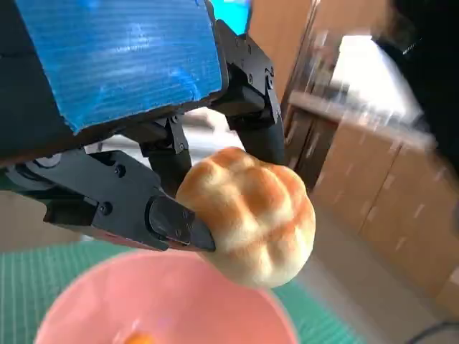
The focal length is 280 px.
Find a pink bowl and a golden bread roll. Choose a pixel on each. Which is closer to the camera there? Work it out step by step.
Pink bowl: pixel (169, 297), depth ≈ 28.5 cm
Golden bread roll: pixel (252, 202), depth ≈ 13.4 cm
Compare the depths: 13.4 < 28.5
Closer to the camera: golden bread roll
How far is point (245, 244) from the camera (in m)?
0.129
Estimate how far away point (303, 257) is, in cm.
14.0
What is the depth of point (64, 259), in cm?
38.6
